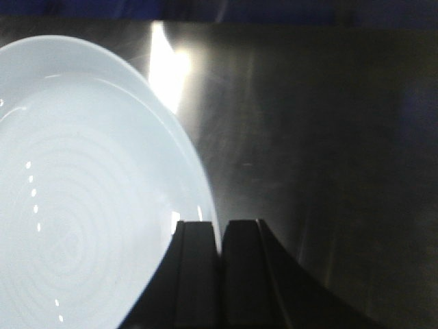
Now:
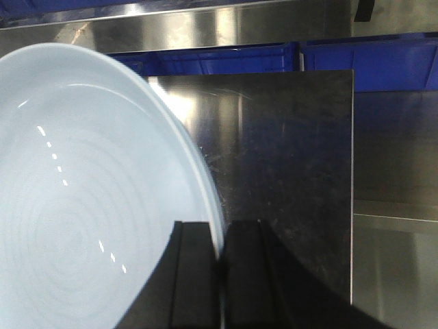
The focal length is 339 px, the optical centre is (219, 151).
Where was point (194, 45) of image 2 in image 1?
out of view
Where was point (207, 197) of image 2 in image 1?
moved
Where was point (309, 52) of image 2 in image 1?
out of view
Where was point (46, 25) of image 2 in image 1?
out of view
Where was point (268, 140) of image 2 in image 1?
[361, 162]
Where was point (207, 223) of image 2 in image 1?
on the gripper
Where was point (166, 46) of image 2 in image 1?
out of view
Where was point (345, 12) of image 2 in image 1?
out of view
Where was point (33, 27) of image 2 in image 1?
out of view
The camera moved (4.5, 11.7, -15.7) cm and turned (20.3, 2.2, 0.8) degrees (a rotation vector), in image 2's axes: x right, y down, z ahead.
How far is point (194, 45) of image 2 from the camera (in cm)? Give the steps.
Same point in image 1: out of view, so can't triangulate
Depth by eye ≈ 49.6 cm
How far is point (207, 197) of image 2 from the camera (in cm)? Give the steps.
Same point in image 1: it moved, so can't triangulate
Depth by eye ≈ 10.9 cm
